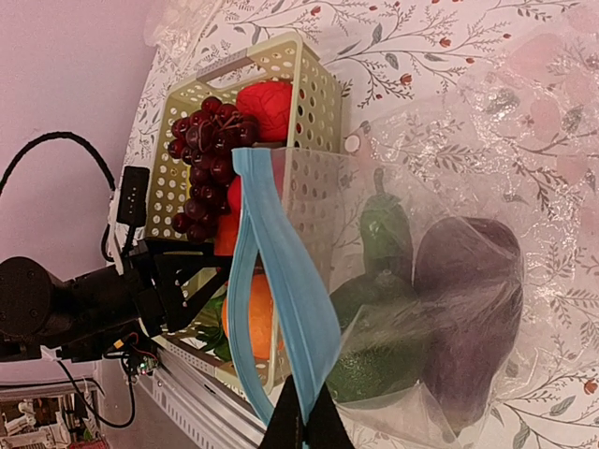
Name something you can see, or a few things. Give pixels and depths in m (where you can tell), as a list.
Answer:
- green vegetable (374, 354)
- zipper (282, 281): 0.087 m
- basket (318, 102): 0.255 m
- bag (440, 186): 0.235 m
- eggplant (468, 298): 0.202 m

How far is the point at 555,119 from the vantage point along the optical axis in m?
0.18

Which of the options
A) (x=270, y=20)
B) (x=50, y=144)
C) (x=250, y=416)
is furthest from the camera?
(x=50, y=144)

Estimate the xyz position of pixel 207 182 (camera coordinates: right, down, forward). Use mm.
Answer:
(-86, -37, 282)

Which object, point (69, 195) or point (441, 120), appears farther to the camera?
point (69, 195)

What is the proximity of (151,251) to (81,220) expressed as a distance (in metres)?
0.45

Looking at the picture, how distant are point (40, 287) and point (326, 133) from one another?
256mm

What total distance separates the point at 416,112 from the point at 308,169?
0.11m

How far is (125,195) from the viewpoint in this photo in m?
0.24

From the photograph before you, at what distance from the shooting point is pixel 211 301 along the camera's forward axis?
0.33 m

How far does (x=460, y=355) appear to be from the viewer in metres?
0.20

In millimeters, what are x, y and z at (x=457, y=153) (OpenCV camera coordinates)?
(124, -55, 229)

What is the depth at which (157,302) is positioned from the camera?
0.801ft

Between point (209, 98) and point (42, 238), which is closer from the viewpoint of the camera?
point (209, 98)

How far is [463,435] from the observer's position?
19.4 cm

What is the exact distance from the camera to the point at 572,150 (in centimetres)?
17.3

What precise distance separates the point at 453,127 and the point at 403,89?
6.0 cm

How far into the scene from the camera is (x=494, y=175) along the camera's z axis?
210mm
